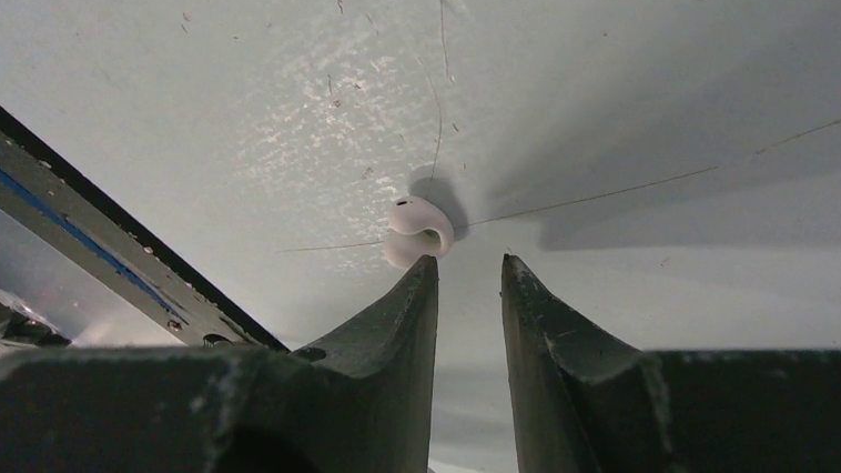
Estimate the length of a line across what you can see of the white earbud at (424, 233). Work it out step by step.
Real span ≈ 2.1 cm
Opposite edges: (390, 229), (454, 238)
Span in the image = √((454 - 390)² + (238 - 229)²) = 65 px
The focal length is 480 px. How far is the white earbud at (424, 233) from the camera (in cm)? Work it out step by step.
Depth = focal length · real span / span in the image = 480 · 2.1 / 65 = 15.5 cm
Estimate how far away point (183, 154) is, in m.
0.193
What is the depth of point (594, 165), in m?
0.121
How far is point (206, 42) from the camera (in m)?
0.142
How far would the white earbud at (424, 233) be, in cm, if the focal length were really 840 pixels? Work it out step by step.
Depth = focal length · real span / span in the image = 840 · 2.1 / 65 = 27.1 cm
